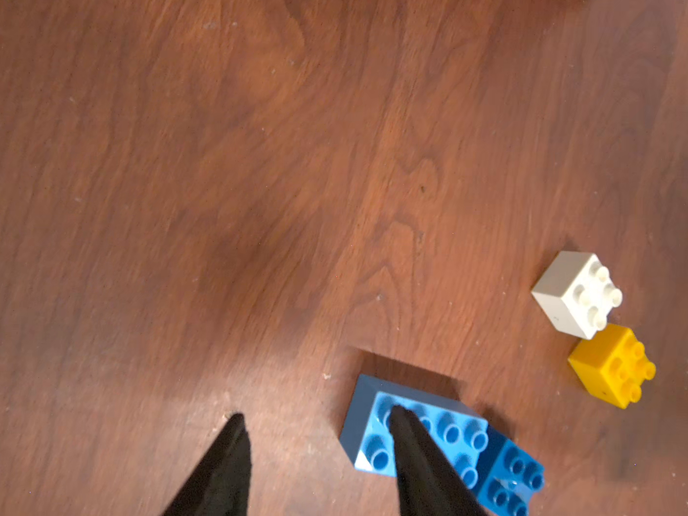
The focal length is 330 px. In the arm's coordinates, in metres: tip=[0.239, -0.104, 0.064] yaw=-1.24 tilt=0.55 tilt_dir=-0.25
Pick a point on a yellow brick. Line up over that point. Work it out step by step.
Yellow brick: at (610, 364)
Going straight down, the gripper lands at: (290, 349)
Gap right in the picture ≈ 0.173 m
Gap up in the picture ≈ -0.021 m
Picture right, in the arm's axes = (cos(yaw), sin(yaw)) = (cos(-1.24), sin(-1.24)) = (0.325, -0.946)
Picture up, in the arm's axes = (-sin(yaw), cos(yaw)) = (0.946, 0.325)
Move = gap right · picture right + gap up · picture up = 0.173 · (0.325, -0.946) + (-0.021) · (0.946, 0.325) = (0.036, -0.170) m
Goal = tip + move = (0.239, -0.104) + (0.036, -0.170) = (0.275, -0.274) m
Distance to move = √(0.036² + (-0.170)²) = 0.174 m
Lined up before moving (within 0.02 m)? 0.174 ≥ 0.02, so no
